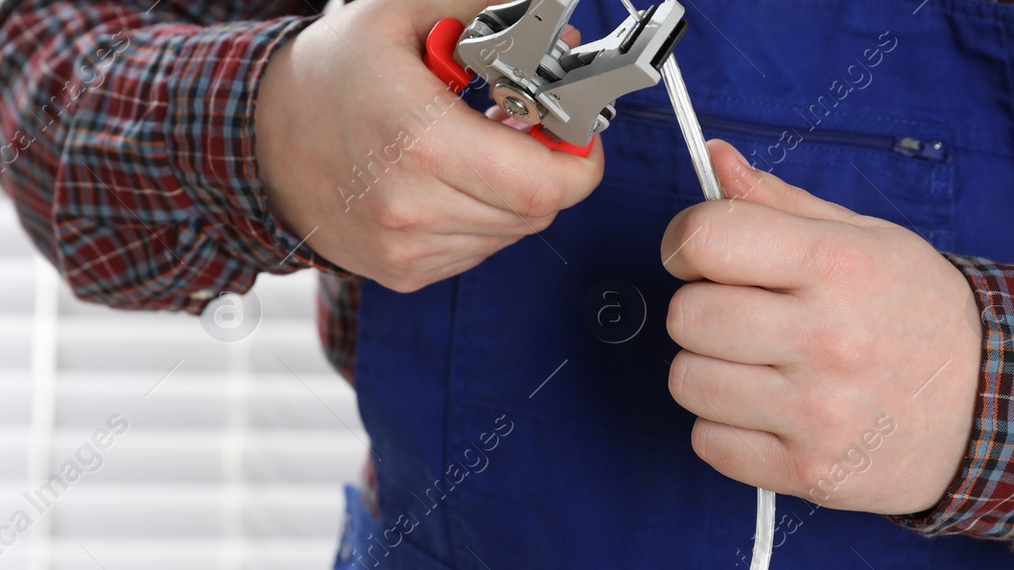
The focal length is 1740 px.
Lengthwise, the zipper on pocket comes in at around 14.2 cm.
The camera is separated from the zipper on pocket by 74.5 cm.
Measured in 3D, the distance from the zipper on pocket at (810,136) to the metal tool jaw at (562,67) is 14.6 cm.
